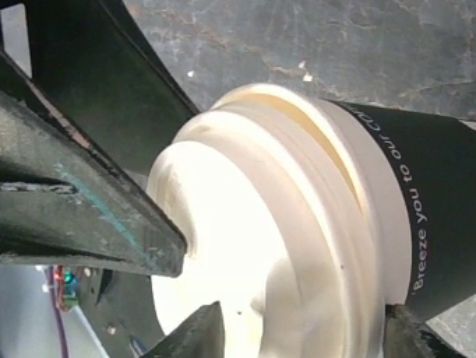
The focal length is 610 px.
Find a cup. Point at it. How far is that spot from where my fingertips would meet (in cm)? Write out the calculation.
Where the fingertips would meet: pixel (301, 316), depth ~ 15.0 cm
Cup: pixel (349, 207), depth ~ 13.9 cm
Ahead = object depth - fingertip depth = 13.9 - 15.0 = -1.1 cm
Right of the fingertips ~ 1.1 cm
Down from the fingertips ~ -2.6 cm
Total distance = sqrt(ahead**2 + right**2 + down**2) = sqrt((-1.1)**2 + 1.1**2 + (-2.6)**2) = 3.0 cm
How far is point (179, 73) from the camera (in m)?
0.392
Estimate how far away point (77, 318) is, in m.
0.583
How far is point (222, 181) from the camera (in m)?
0.149
